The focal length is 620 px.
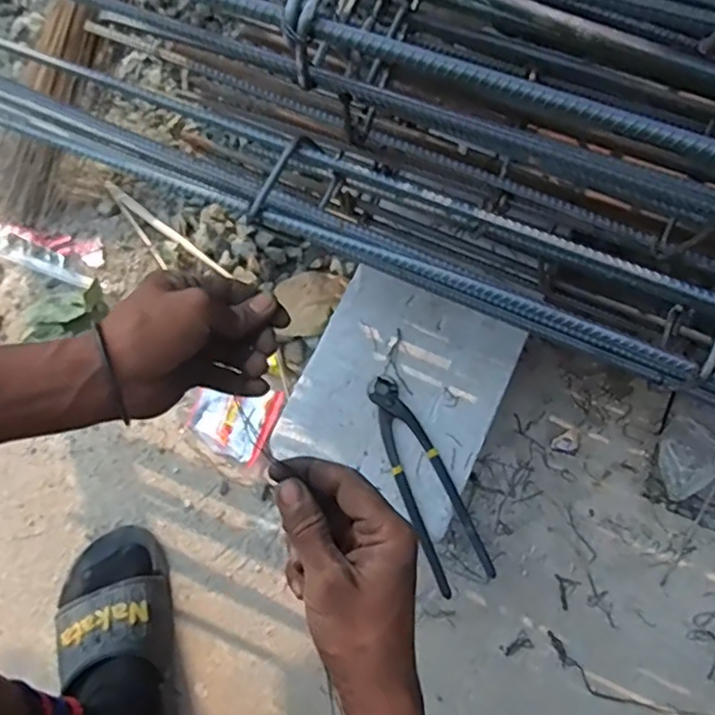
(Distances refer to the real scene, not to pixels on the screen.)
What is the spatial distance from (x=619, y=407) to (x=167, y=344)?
551 millimetres

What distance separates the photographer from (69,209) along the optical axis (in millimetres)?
833

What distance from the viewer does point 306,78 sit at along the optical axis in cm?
36.3

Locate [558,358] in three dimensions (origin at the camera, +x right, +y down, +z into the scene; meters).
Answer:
(0.238, 0.002, 0.735)

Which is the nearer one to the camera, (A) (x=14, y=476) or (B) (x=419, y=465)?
(B) (x=419, y=465)

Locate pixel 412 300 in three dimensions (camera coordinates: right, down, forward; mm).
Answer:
(60, -62, 676)

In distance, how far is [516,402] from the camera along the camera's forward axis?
0.716 meters

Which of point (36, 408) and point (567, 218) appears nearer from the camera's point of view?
point (36, 408)

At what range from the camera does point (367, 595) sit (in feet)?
1.054

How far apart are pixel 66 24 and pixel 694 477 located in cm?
85.9

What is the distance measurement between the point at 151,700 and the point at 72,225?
58.2 centimetres

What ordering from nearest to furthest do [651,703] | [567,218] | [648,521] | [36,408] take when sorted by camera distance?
[36,408] → [567,218] → [651,703] → [648,521]

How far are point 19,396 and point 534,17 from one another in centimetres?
35.0

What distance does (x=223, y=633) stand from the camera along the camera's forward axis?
62.9cm

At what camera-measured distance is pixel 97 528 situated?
0.672 meters

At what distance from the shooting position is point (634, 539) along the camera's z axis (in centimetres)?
65.6

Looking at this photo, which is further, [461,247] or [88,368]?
[461,247]

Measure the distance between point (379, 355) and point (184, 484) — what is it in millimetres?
262

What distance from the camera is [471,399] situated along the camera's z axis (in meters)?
0.636

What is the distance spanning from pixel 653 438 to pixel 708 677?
23.8 centimetres

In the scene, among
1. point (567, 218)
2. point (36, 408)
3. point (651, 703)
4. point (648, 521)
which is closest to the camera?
point (36, 408)

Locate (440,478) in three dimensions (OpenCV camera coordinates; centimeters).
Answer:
(8.2, 11.9, 61.2)

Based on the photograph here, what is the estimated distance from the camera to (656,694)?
1.943ft
